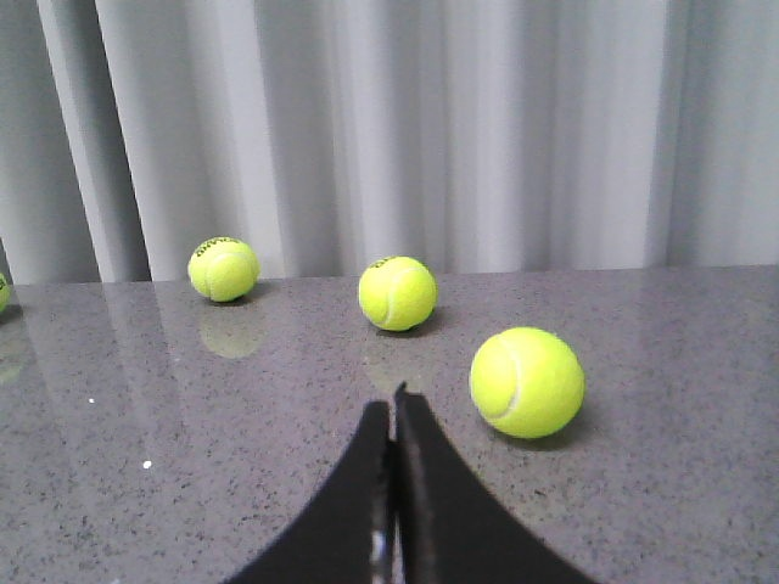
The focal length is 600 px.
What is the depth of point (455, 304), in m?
0.577
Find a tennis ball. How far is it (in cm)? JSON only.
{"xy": [526, 371], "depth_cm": 34.3}
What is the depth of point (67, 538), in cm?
31.3
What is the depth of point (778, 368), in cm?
42.9
